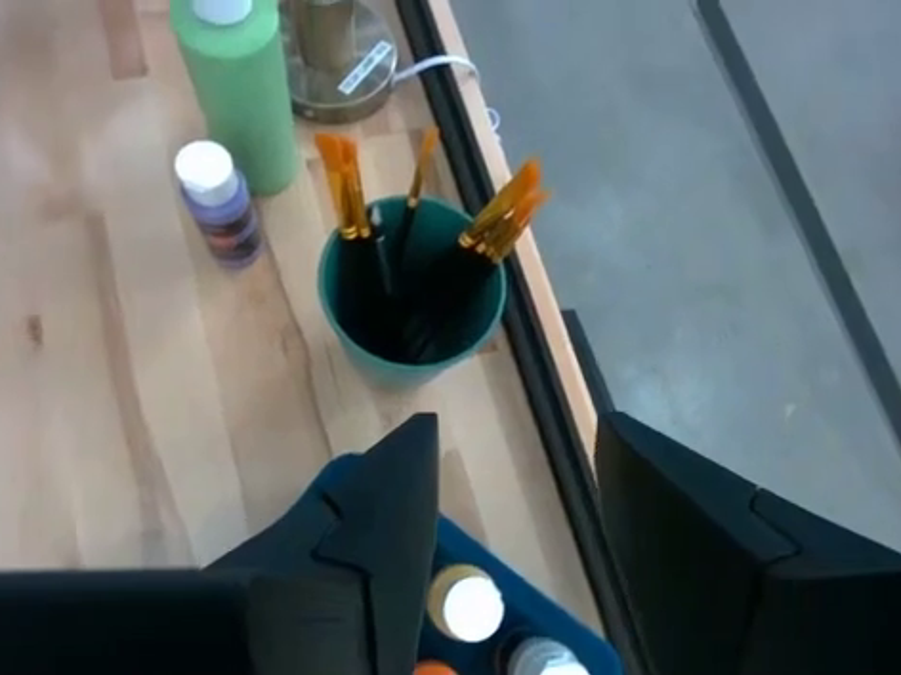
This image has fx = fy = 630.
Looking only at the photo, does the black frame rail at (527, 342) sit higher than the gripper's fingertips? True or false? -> True.
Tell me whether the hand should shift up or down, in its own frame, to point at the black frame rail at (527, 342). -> Move down.
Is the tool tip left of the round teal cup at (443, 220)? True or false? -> False.
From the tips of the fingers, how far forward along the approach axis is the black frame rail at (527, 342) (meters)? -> About 0.281 meters, forward only.
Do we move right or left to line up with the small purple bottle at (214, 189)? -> I'd say left.
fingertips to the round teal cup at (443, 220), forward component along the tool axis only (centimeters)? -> Something like 21.0 centimeters.
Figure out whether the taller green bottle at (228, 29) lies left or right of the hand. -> Left!
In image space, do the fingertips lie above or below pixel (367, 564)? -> The fingertips appear above pixel (367, 564) in the image.
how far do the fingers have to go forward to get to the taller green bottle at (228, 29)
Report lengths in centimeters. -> About 22.4 centimeters, forward only.
